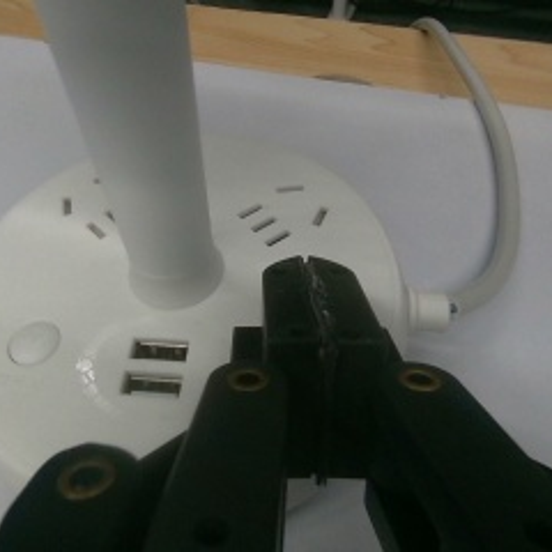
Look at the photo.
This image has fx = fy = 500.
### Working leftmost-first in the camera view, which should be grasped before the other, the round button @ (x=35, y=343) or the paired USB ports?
The round button

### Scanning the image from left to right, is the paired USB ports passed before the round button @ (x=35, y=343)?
No

